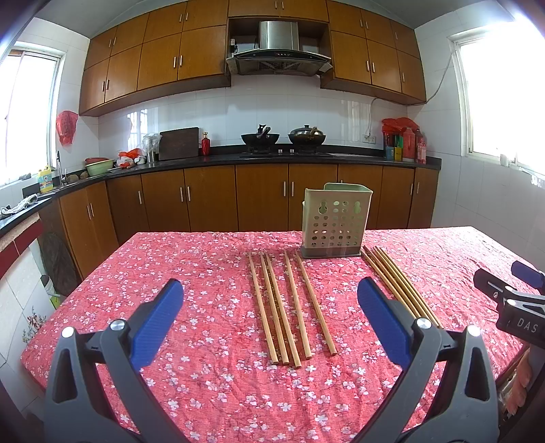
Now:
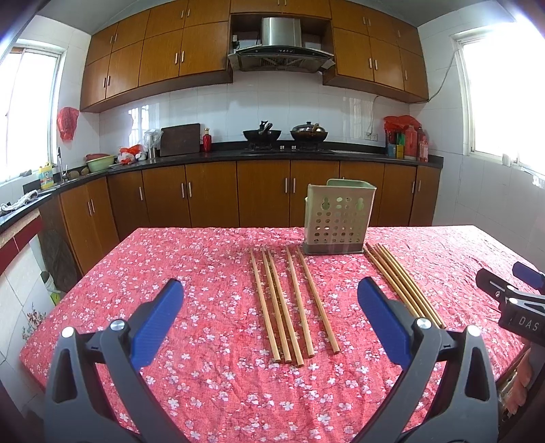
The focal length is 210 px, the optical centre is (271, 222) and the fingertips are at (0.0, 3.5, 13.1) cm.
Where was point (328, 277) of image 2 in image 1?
[325, 280]
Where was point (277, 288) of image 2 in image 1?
[275, 292]
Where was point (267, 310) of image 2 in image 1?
[265, 313]
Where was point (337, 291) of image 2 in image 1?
[335, 294]
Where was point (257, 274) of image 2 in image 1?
[255, 277]
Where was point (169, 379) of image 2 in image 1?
[169, 380]
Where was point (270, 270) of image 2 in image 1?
[268, 273]
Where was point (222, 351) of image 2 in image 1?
[221, 353]
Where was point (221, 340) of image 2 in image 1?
[220, 342]
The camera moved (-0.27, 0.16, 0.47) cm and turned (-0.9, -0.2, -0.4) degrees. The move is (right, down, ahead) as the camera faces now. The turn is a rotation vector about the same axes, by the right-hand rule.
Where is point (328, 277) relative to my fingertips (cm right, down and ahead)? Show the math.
In image 1: (325, 280)
Lens distortion: small
With the camera's turn undone = (325, 280) rotated by (0.9, 0.2, 0.4) degrees = (325, 277)
Parallax in x = 325 - 328 = -3 px, too small to triangulate
Depth by eye ≈ 34.8 cm
Right of the camera ≈ 9.8 cm
Down from the camera ≈ 9.5 cm
From the fingertips = (right, down, depth) - fingertips = (9.8, 9.5, 34.8) - (0.0, 3.5, 13.1) = (9.8, 6.0, 21.7) cm
Between the fingers? no
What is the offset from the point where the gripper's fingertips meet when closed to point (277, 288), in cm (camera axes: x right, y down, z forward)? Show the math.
In image 1: (275, 292)
Lens distortion: small
With the camera's turn undone = (275, 292) rotated by (0.9, 0.2, 0.4) degrees = (275, 288)
Parallax in x = 275 - 277 = -2 px, too small to triangulate
Depth by eye ≈ 31.8 cm
Right of the camera ≈ 0.9 cm
Down from the camera ≈ 10.4 cm
From the fingertips = (right, down, depth) - fingertips = (0.9, 10.4, 31.8) - (0.0, 3.5, 13.1) = (0.9, 6.9, 18.7) cm
Between the fingers? no
